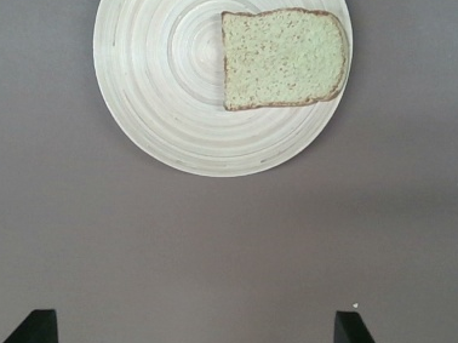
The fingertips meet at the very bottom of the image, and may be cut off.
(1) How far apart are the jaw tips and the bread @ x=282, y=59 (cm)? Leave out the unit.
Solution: 42.6
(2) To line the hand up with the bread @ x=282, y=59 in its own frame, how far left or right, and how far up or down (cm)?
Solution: right by 7.6; up by 14.6
